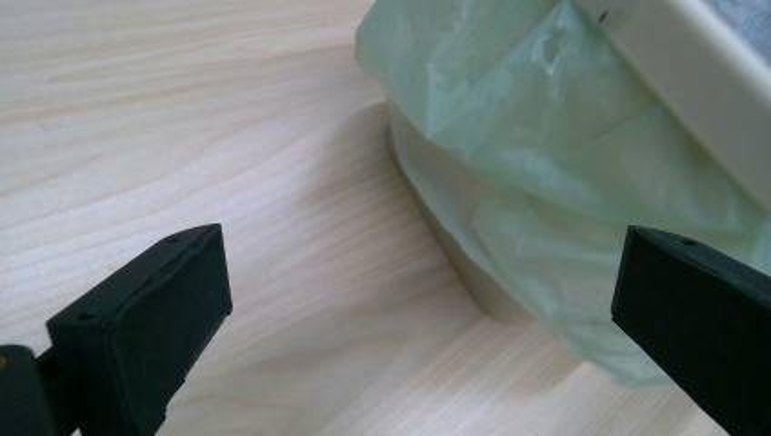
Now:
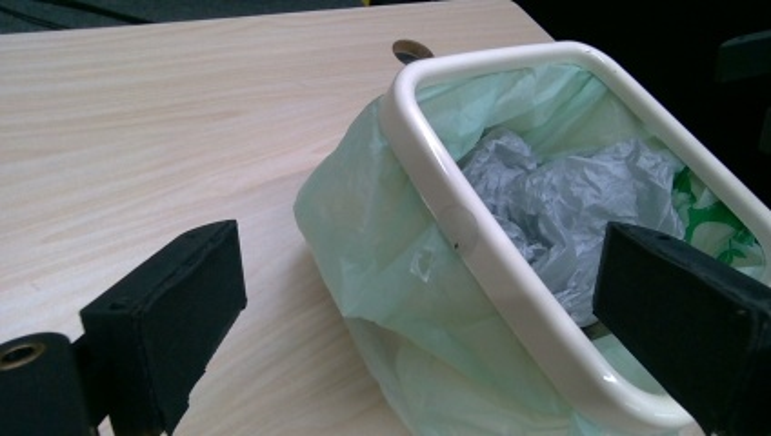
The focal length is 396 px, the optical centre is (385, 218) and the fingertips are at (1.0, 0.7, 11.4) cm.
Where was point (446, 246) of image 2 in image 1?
[583, 23]
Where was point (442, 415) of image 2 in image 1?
[545, 256]
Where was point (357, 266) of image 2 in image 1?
[446, 79]
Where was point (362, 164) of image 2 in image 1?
out of view
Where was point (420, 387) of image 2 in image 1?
[512, 233]
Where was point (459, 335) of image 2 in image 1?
[577, 158]
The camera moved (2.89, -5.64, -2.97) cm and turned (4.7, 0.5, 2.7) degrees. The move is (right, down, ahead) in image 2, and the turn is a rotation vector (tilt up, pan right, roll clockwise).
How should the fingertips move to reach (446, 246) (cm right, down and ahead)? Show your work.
Same point in image 1: (583, 23)
Lens distortion: small
Corrected for the turn = (583, 23) rotated by (-4.7, -0.5, -2.7) degrees = (563, 54)
Parallax in y = 54 - 246 = -192 px
Pixels from centre = 54 - 218 = -164 px
Depth = (focal length · move down - pixels from centre · move ahead) / parallax = (396 · (-5.64) - (-164) · (-2.97)) / (-192) = (-2233.44 - 487.08) / (-192) = -2720.52 / (-192) = 14.2 cm
Right of the camera = (x - centre x) · depth / focal length = (446 - 385) · 14.2 / 396 = 2.2 cm
Down from the camera = (y - centre y) · depth / focal length = (246 - 218) · 14.2 / 396 = 1.0 cm
Offset = (right, down, depth) - fingertips = (2.2, 1.0, 14.2) - (1.0, 0.7, 11.4) = (1.2, 0.3, 2.8) cm
If I closed now, would that point be between the fingertips? no
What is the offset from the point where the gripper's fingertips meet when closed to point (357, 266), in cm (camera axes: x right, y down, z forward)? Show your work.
Same point in image 1: (446, 79)
Lens distortion: small
Corrected for the turn = (446, 79) rotated by (-4.7, -0.5, -2.7) degrees = (435, 112)
Parallax in y = 112 - 266 = -154 px
Pixels from centre = 112 - 218 = -106 px
Depth = (focal length · move down - pixels from centre · move ahead) / parallax = (396 · (-5.64) - (-106) · (-2.97)) / (-154) = (-2233.44 - 314.82) / (-154) = -2548.26 / (-154) = 16.5 cm
Right of the camera = (x - centre x) · depth / focal length = (357 - 385) · 16.5 / 396 = -1.2 cm
Down from the camera = (y - centre y) · depth / focal length = (266 - 218) · 16.5 / 396 = 2.0 cm
Offset = (right, down, depth) - fingertips = (-1.2, 2.0, 16.5) - (1.0, 0.7, 11.4) = (-2.2, 1.3, 5.1) cm
If I closed now, would that point be between the fingertips? no
